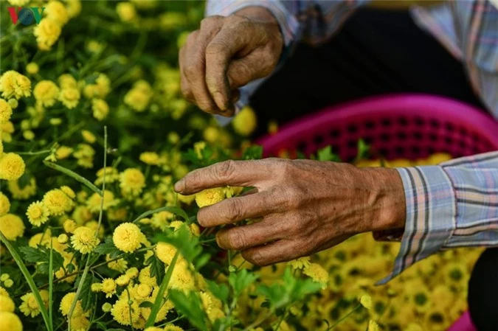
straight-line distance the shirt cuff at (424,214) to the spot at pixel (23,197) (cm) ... 36.5
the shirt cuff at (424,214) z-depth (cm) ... 86.1
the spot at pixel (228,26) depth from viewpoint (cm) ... 89.1
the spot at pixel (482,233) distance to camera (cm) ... 89.4
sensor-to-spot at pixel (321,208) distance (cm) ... 81.1
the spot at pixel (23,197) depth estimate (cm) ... 89.7
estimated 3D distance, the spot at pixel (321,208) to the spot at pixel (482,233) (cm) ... 17.6
